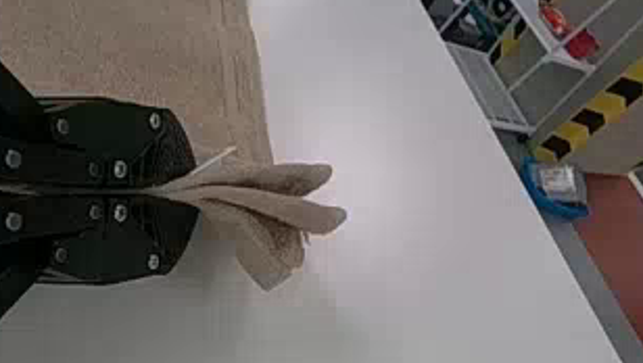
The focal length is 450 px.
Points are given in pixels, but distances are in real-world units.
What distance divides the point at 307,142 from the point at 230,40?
0.316 feet

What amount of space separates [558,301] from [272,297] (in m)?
0.24

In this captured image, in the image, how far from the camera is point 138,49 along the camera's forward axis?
29.8 cm

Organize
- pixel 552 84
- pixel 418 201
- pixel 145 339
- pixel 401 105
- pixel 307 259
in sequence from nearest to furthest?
pixel 145 339 → pixel 307 259 → pixel 418 201 → pixel 401 105 → pixel 552 84

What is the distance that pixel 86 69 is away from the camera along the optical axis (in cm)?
27.2

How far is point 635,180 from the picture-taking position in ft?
8.50

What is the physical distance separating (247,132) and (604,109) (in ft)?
6.70

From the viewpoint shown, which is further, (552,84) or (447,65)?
(552,84)

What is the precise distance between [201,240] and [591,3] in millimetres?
2288

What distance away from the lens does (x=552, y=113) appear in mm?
2050

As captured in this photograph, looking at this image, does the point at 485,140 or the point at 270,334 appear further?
the point at 485,140

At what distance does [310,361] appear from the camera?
23.2 cm

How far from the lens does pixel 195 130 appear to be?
282mm

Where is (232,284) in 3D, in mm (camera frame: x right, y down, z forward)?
(-46, 54, 238)

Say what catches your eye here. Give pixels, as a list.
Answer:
- towel (289, 207)

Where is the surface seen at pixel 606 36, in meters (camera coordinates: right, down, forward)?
(1.199, -0.611, 1.827)

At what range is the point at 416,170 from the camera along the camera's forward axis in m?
0.36

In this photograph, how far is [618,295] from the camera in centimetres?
182.4
